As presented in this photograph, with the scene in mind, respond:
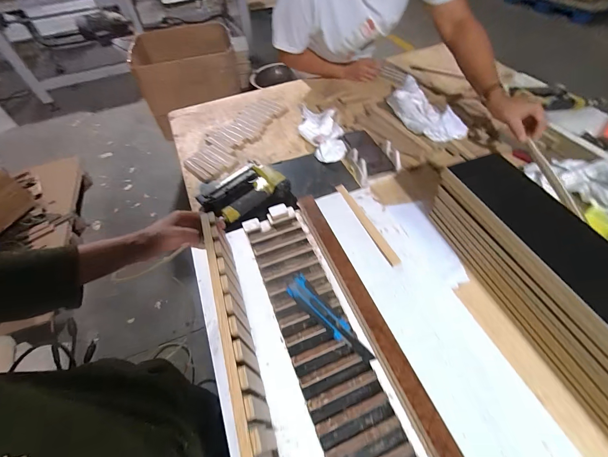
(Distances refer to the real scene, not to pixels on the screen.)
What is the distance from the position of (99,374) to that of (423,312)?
487 mm

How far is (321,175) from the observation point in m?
0.736

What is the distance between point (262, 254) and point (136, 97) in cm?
245.1

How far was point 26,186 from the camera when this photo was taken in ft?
5.416

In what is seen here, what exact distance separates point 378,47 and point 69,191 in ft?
6.825

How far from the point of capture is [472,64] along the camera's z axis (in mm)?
727

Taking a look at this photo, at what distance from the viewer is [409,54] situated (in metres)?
1.157

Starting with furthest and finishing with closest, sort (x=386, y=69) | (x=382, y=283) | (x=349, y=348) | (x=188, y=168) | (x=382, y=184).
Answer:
(x=386, y=69), (x=188, y=168), (x=382, y=184), (x=382, y=283), (x=349, y=348)

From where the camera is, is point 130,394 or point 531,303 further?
point 531,303

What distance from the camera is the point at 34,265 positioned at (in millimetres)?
341

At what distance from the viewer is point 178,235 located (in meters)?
0.421

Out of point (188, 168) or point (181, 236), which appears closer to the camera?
point (181, 236)

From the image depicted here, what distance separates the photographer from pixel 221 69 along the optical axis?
1361 millimetres

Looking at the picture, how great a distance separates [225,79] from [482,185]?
1.278m

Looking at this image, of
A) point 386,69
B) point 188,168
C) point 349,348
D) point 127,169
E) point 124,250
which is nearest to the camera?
point 124,250

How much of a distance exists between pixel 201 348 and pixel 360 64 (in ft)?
4.312

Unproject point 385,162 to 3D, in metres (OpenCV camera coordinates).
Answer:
(0.210, -0.170, 0.722)

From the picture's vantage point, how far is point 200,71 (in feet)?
4.376

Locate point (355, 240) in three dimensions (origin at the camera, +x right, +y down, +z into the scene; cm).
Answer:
(10.6, 2.5, 57.1)

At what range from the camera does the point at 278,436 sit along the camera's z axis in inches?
15.45

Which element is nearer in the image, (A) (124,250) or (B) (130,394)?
(B) (130,394)

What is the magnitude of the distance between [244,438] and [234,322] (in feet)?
0.400

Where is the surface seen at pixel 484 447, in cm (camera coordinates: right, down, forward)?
(23.5, 28.5, 36.5)
